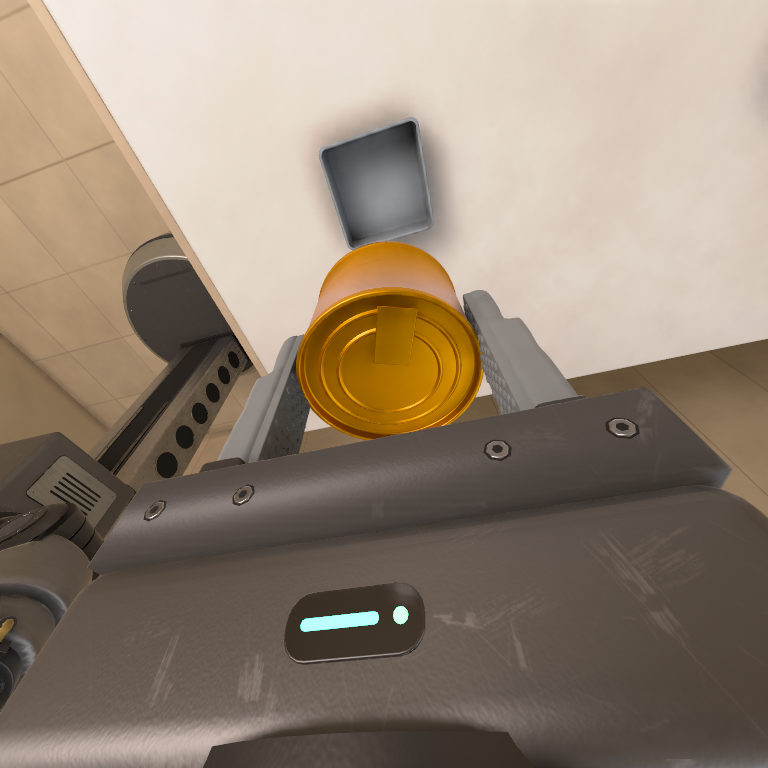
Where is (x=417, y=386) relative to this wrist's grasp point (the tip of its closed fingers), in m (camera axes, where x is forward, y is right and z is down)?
(-0.014, 0.013, 0.024)

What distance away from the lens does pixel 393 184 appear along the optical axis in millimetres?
472

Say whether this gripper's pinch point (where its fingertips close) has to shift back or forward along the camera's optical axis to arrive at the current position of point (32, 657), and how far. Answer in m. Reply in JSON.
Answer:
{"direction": "forward", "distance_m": 0.140}

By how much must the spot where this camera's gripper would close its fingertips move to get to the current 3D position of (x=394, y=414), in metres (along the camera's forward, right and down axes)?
(-0.004, 0.004, 0.037)

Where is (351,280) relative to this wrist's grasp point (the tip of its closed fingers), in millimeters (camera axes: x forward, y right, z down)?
(-26, -13, -16)

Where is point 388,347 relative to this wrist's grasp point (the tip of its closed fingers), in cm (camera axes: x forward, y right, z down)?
(-2.8, 0.1, 1.0)

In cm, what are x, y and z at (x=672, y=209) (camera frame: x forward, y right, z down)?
(49.9, 43.9, -26.5)

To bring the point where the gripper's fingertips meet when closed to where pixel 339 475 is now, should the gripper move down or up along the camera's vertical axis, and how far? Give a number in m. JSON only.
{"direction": "down", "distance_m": 0.041}

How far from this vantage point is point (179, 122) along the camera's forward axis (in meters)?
0.431

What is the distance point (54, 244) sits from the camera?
1231 mm

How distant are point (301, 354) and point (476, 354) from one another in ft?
0.218

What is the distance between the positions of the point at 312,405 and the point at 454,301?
7.1 centimetres

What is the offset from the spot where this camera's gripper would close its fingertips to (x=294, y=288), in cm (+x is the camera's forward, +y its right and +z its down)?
(41.9, -15.6, -14.3)

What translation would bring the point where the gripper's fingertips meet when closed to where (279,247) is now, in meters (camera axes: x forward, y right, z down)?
(0.377, -0.169, -0.196)

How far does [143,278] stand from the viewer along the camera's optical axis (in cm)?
105.6

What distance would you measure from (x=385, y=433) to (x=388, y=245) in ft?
0.285

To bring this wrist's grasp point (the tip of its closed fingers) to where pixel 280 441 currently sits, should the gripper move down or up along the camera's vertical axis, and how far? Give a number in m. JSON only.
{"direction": "down", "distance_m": 0.042}

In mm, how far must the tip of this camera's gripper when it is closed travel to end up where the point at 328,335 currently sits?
37

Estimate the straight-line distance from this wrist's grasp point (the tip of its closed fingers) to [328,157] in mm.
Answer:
423

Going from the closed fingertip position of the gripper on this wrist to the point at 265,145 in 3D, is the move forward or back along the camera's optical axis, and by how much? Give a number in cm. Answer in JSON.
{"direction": "forward", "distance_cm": 29.6}
